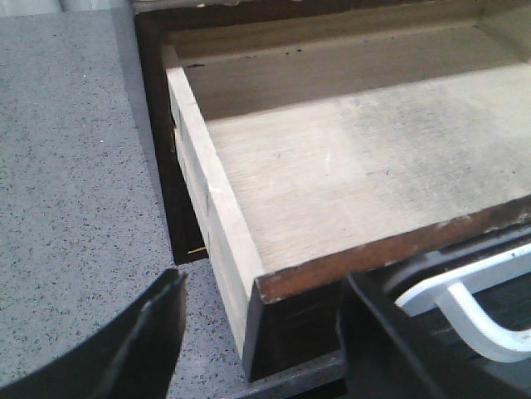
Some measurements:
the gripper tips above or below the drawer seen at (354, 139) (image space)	below
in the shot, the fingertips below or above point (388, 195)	below
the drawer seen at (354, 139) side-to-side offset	6 cm to the right
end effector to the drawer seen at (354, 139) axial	18 cm
